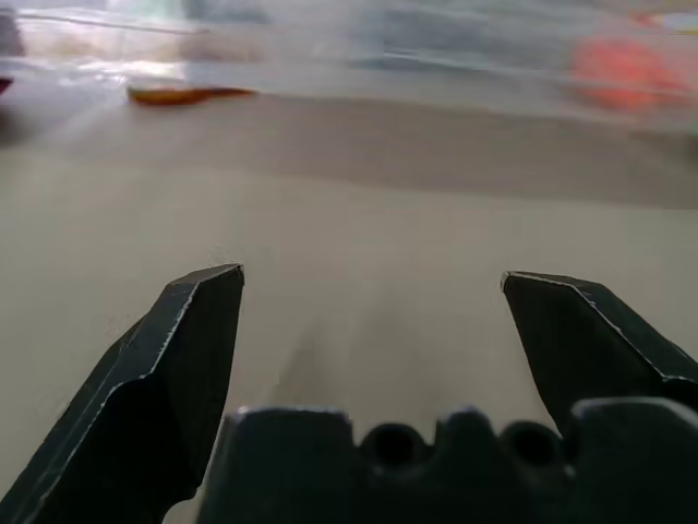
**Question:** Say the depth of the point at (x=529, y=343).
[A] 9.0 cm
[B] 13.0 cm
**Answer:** A

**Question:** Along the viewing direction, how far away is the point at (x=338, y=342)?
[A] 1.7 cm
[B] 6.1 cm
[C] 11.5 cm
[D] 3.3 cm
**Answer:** C

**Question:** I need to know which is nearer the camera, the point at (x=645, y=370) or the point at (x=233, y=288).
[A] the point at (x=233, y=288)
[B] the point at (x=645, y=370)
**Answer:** B

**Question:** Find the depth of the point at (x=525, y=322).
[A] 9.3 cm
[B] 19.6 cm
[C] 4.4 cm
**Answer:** A

